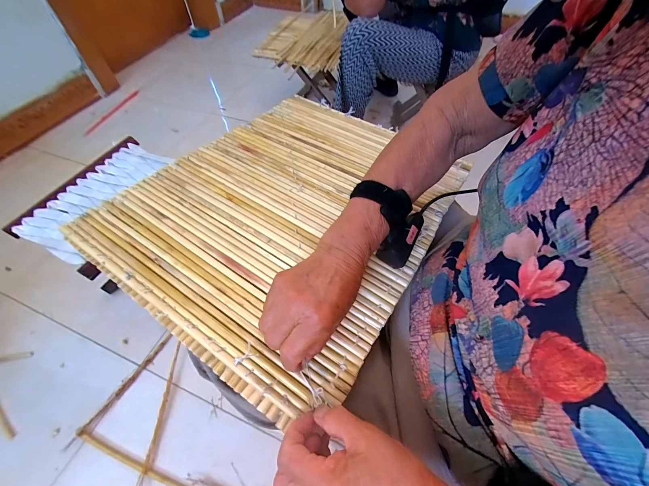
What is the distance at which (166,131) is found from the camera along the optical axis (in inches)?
46.58

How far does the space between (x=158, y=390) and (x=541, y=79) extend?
81.6 cm

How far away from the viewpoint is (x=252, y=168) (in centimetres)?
41.8

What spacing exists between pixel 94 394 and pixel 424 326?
2.438 feet

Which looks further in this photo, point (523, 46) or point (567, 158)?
point (523, 46)

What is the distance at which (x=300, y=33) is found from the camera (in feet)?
3.274

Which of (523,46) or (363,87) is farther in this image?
(363,87)

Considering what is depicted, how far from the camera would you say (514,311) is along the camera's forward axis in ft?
0.611

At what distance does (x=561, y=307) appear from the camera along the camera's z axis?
161 millimetres

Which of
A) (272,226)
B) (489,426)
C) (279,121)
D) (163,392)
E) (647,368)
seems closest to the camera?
(647,368)

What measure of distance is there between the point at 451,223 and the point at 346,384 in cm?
28.6

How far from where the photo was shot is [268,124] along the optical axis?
0.486m

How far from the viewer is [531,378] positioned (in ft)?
0.532

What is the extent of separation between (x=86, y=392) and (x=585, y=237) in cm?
89.3

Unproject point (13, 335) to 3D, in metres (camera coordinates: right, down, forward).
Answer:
(-0.768, 0.229, 0.686)

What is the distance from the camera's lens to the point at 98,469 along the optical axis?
547mm

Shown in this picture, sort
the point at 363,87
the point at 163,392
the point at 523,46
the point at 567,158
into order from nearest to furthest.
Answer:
the point at 567,158
the point at 523,46
the point at 163,392
the point at 363,87

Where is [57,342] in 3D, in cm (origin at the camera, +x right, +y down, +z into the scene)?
(-64.8, 24.3, 67.5)

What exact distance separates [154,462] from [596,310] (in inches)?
29.30

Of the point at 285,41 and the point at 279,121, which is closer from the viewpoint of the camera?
the point at 279,121

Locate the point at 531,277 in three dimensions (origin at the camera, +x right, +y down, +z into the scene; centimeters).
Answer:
(13.8, 2.3, 18.5)

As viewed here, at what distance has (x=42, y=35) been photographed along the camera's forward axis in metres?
1.029

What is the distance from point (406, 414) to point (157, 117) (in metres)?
1.366
